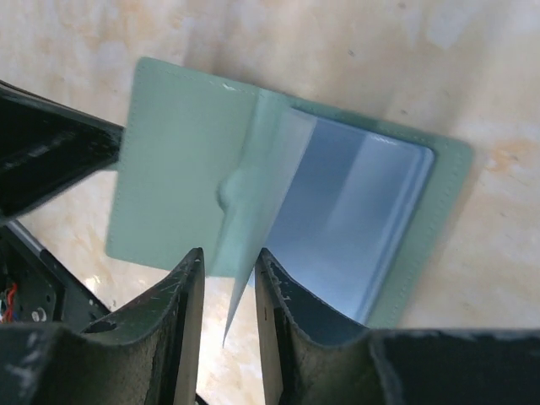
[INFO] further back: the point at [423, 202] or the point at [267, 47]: The point at [267, 47].
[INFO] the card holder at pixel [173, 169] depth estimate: 178 millimeters.
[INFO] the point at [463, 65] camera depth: 147 millimeters.
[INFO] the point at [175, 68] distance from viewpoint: 164 millimeters.
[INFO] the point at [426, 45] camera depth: 152 millimeters.
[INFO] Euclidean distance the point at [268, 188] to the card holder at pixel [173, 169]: 49 millimeters.
